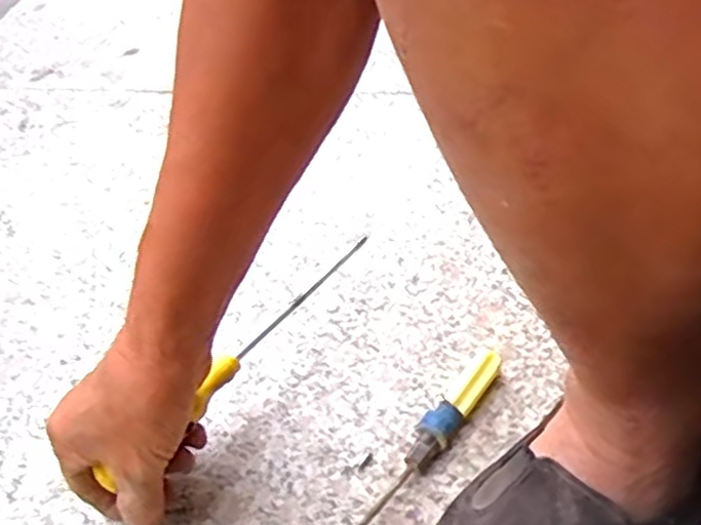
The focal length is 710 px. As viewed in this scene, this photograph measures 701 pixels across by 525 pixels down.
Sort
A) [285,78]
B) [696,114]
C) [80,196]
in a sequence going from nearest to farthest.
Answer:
1. [696,114]
2. [285,78]
3. [80,196]

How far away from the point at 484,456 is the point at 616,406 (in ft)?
0.482

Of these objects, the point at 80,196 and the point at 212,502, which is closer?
the point at 212,502

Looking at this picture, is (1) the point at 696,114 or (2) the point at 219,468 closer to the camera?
(1) the point at 696,114

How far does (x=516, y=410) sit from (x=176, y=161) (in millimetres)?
273

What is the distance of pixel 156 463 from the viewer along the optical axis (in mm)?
366

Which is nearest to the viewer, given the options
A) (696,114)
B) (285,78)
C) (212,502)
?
(696,114)

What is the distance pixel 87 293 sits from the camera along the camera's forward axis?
1.858 ft

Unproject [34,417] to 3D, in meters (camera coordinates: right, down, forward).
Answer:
(-0.217, 0.107, 0.477)

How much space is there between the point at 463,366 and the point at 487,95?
347 mm

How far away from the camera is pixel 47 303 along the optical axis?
554 mm

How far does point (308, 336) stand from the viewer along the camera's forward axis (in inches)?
20.34

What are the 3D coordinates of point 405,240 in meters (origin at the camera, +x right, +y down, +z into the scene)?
(0.046, -0.018, 0.586)

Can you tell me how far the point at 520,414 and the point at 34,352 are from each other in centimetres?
35.1

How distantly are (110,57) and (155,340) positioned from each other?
2.027 ft

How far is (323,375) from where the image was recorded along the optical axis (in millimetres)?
491

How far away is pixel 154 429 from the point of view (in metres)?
0.352

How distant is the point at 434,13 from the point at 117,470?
296 mm

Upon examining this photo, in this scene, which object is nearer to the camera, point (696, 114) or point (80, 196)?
point (696, 114)

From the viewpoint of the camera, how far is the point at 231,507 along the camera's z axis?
421mm

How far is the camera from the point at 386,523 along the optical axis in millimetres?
409

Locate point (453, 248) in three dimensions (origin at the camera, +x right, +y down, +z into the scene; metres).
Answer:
(0.083, -0.011, 0.578)

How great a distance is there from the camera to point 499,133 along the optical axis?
173mm
